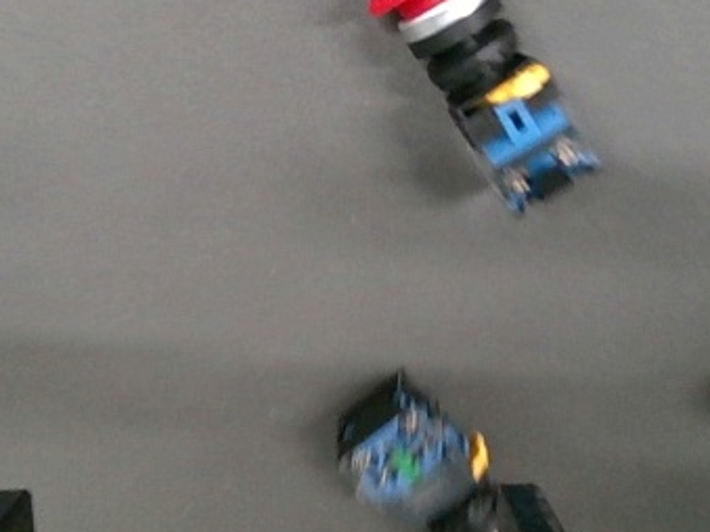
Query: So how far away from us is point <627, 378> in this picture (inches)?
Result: Roughly 12.0 inches.
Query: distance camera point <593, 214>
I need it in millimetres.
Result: I'd estimate 284 millimetres.
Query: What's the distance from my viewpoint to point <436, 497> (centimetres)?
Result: Roughly 28.5 centimetres from the viewpoint.
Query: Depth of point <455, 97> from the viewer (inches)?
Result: 9.3 inches.
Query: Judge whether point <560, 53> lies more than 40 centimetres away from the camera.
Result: No
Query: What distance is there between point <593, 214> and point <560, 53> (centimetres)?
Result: I'd say 5.7 centimetres.
